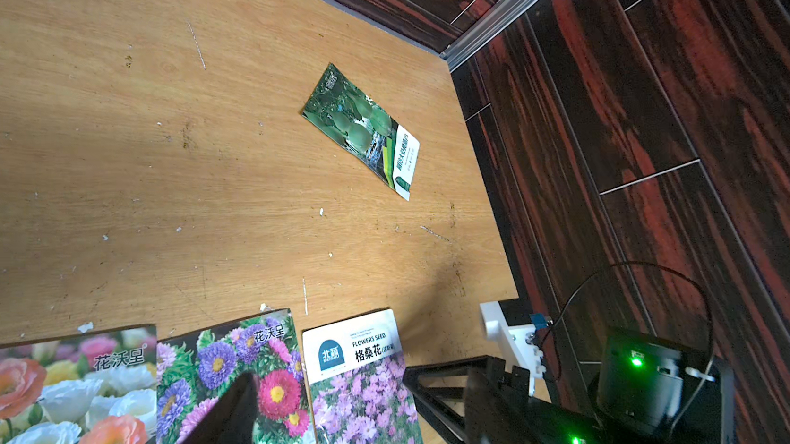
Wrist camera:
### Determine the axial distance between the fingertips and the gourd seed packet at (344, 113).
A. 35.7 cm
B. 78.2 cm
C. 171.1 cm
A

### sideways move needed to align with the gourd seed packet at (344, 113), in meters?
0.012 m left.

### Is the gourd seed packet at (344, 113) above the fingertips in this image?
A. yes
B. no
A

